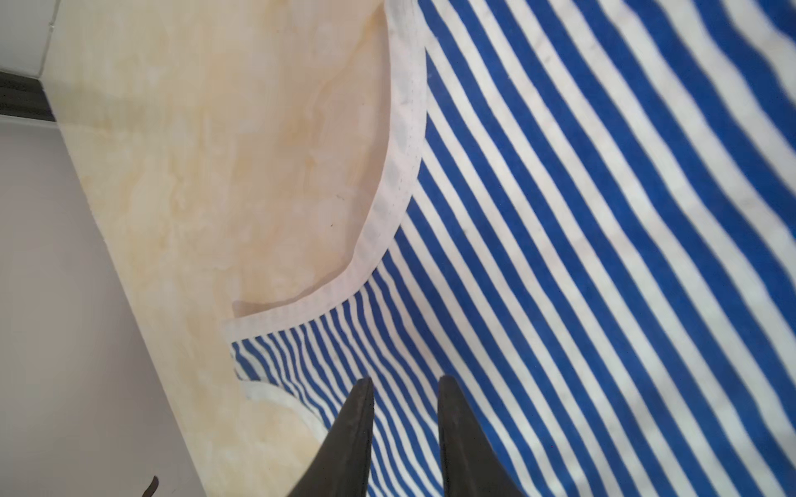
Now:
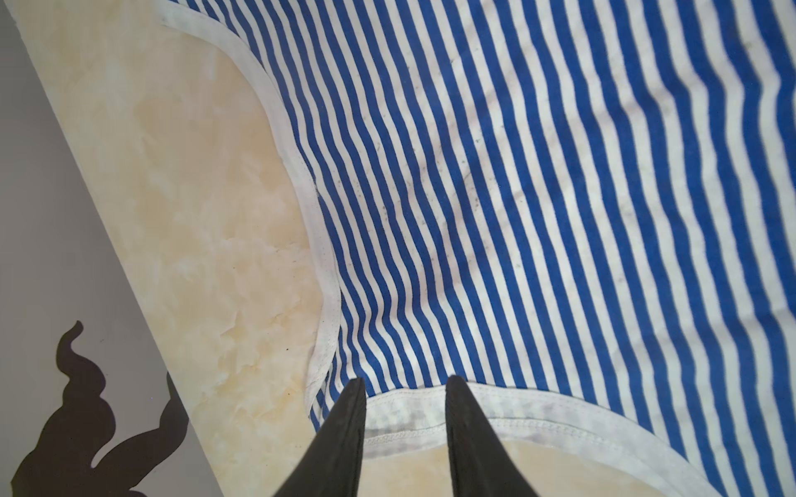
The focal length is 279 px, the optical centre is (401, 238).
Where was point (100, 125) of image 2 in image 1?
[160, 321]
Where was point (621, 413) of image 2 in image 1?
out of view
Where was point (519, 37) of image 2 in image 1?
[524, 330]
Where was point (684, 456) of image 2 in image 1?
out of view
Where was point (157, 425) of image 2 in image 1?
out of view
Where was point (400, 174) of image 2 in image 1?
[413, 431]
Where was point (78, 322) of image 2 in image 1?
[153, 478]
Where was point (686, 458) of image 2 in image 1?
out of view
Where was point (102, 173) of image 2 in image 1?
[164, 358]
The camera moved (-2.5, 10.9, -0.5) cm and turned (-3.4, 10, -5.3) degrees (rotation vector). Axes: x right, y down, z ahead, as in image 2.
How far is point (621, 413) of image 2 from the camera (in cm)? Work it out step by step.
Match in image 1: out of view, so can't triangulate
Depth by eye ≈ 13.0 cm
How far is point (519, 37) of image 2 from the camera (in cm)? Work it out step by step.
Match in image 1: (524, 330)
Lens distortion: small, but non-square pixels can throw off triangulation
Depth by eye ≈ 11.8 cm
